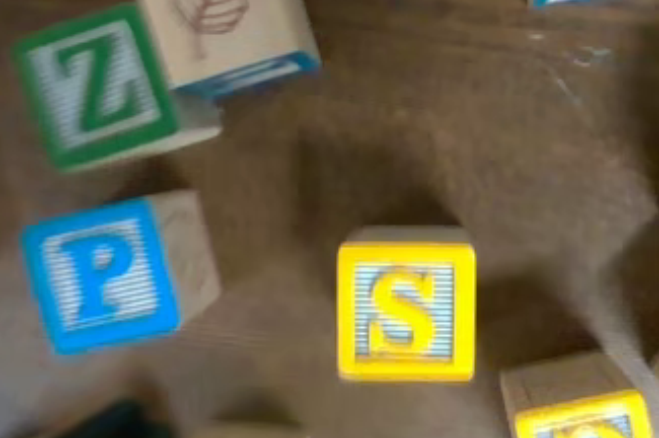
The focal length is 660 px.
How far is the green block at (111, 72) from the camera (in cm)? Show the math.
Physical span ~ 3.3 cm
Edges: (92, 15), (139, 153)
Span in pixels = sqrt((139 - 92)**2 + (153 - 15)**2) = 146 px
Depth = focal length * physical span / span in pixels = 660 * 3.3 / 146 = 14.9 cm
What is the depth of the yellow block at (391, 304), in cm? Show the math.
Physical span ~ 3.0 cm
Edges: (339, 304), (473, 304)
Span in pixels = 473 - 339 = 134 px
Depth = focal length * physical span / span in pixels = 660 * 3.0 / 134 = 14.8 cm
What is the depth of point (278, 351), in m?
0.184
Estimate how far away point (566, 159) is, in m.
0.180
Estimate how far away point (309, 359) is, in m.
0.184
